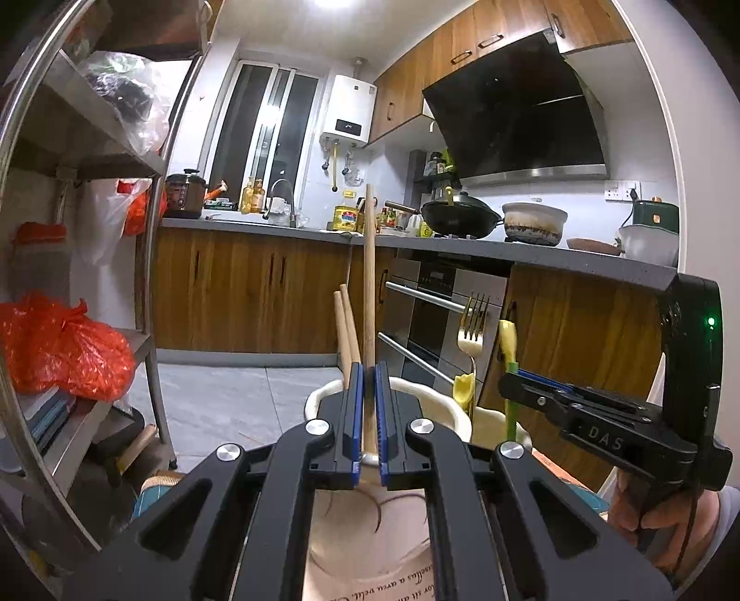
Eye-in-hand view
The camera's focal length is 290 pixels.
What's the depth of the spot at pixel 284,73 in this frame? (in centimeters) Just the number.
170.7
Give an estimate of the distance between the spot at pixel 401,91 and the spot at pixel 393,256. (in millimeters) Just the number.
1220
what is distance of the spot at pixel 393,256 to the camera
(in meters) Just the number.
1.175
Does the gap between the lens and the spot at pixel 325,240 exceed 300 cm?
No
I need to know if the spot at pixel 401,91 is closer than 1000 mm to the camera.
No
